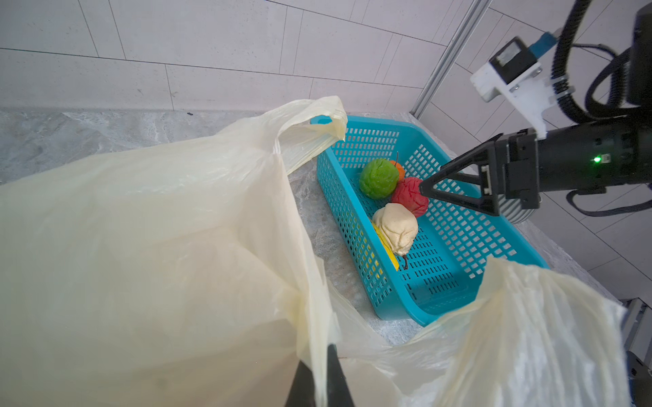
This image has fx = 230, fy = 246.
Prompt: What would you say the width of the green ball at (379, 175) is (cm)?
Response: Around 7.8 centimetres across.

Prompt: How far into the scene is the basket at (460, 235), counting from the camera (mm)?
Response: 444 millimetres, roughly.

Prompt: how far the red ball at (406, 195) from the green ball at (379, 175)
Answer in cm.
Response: Looks like 6.8 centimetres.

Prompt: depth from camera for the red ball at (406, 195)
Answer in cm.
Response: 46.4 centimetres.

